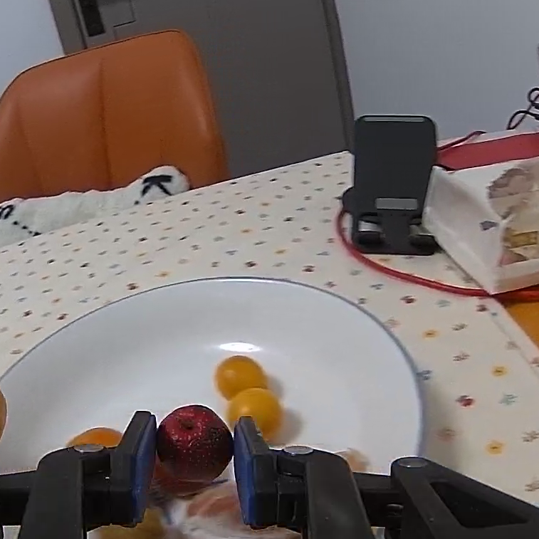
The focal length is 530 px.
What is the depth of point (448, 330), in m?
0.269
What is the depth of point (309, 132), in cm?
173.5
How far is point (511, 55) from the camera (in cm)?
79.0
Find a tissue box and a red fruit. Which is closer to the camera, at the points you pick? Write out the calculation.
Tissue box: at (501, 218), depth ≈ 25.1 cm
Red fruit: at (192, 440), depth ≈ 12.8 cm
Depths: 12.8 < 25.1
Closer to the camera: red fruit
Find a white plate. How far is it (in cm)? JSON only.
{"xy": [149, 350], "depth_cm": 29.1}
